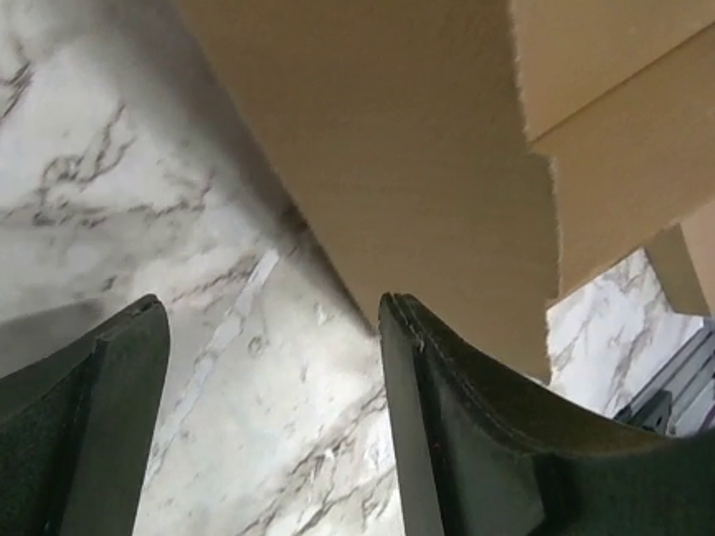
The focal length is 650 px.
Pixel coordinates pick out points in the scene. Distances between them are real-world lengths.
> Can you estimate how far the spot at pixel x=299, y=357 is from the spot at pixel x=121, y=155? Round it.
As the crow flies, the spot at pixel x=121, y=155 to the spot at pixel x=299, y=357 is 4 in.
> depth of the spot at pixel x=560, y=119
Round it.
The camera is separated from the spot at pixel x=560, y=119 by 10 in.
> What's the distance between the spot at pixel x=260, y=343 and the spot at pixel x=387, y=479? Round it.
Going straight from the spot at pixel x=260, y=343 to the spot at pixel x=387, y=479 covers 4 in.
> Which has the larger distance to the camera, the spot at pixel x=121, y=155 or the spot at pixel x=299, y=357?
Of the spot at pixel x=121, y=155 and the spot at pixel x=299, y=357, the more distant from the viewpoint is the spot at pixel x=299, y=357.
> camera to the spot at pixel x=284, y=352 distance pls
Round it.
The spot at pixel x=284, y=352 sits 8 in from the camera.
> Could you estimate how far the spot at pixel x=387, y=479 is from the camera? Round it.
From the lens, the spot at pixel x=387, y=479 is about 10 in away.
